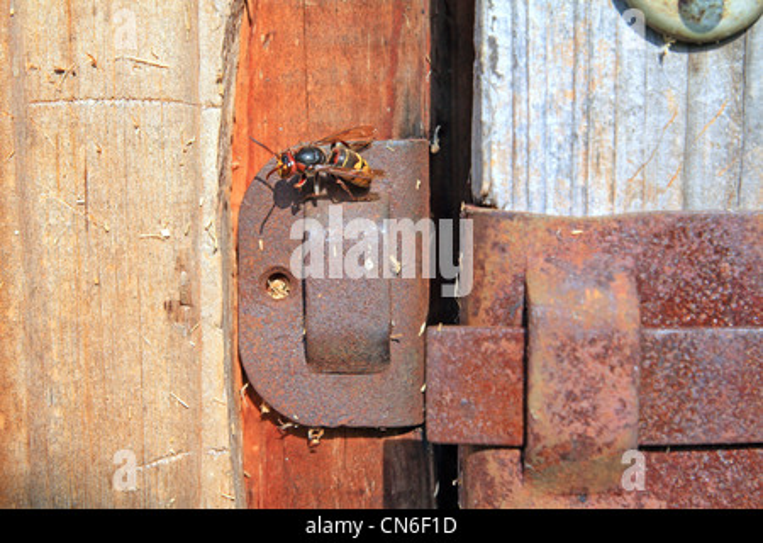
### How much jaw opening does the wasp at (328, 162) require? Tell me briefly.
About 0.5in, judging by the image.

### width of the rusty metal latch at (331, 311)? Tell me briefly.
That'd be about 1.6in.

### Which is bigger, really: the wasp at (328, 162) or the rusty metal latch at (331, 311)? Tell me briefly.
Probably the rusty metal latch.

